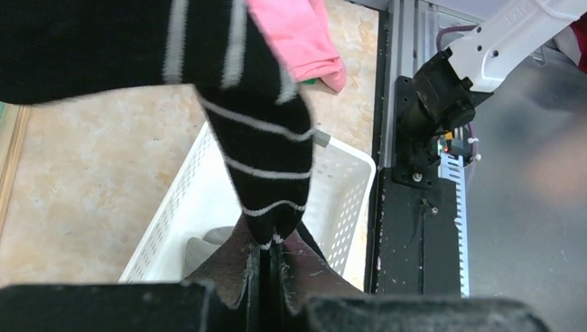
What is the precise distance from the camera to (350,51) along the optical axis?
0.673 metres

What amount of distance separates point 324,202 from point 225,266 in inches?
17.65

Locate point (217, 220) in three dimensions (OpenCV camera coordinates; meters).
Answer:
(-0.096, 0.068, 0.483)

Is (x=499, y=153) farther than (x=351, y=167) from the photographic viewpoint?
Yes

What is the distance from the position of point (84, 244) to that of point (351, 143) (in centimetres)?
38.2

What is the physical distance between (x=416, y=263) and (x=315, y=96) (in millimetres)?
282

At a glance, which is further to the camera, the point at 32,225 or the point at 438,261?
the point at 438,261

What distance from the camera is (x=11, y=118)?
1.411ft

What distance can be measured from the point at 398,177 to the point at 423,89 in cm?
12.8

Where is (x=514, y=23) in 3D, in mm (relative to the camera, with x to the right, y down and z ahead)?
(233, -151, 427)

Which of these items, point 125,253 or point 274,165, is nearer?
point 274,165

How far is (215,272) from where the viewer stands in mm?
83

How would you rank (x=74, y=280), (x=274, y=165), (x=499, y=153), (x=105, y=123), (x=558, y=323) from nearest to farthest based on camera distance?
(x=274, y=165)
(x=74, y=280)
(x=105, y=123)
(x=558, y=323)
(x=499, y=153)

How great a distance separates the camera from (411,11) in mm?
755

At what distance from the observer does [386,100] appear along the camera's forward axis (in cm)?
64.1

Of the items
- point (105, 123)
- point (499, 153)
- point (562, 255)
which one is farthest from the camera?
point (499, 153)

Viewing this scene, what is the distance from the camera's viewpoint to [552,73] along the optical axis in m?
0.771

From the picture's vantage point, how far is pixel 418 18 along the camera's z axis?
751mm

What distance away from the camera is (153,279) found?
43.3 centimetres

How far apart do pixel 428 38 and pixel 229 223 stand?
512 millimetres

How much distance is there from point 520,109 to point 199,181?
1.873 feet

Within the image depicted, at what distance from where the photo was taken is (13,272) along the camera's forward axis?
39.7 cm

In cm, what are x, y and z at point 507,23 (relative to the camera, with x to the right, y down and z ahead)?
(22.9, -15.3, 43.2)
